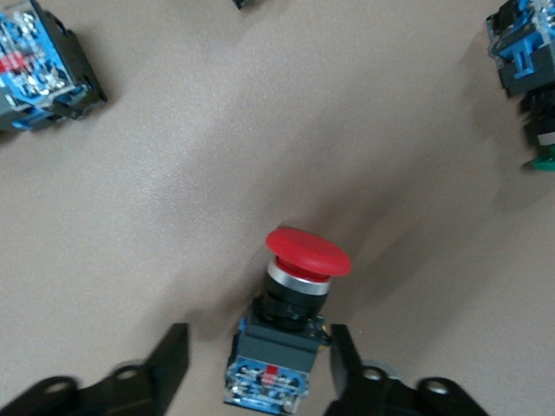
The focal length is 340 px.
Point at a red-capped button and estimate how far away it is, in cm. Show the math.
Pixel: (303, 251)
Edges: (266, 244), (351, 268)
Size in the image = √((351 − 266)² + (268 − 244)²) = 88 px
Actual size ≈ 3.6 cm
Depth = focal length × actual size / size in the image = 340 × 3.6 / 88 = 13.9 cm
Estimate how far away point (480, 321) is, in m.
0.176
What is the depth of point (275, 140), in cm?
15.8
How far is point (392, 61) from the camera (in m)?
0.157
